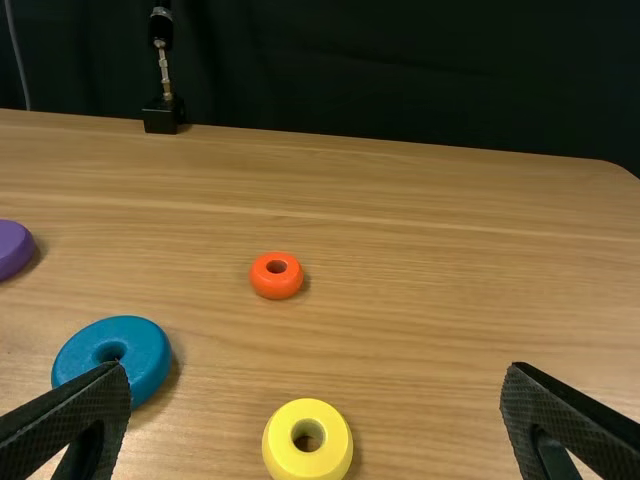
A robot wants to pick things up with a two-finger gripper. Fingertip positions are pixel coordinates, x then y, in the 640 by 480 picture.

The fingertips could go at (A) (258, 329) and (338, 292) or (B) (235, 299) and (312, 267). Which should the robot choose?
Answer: B

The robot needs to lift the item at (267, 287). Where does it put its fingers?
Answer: [[237, 281], [314, 283]]

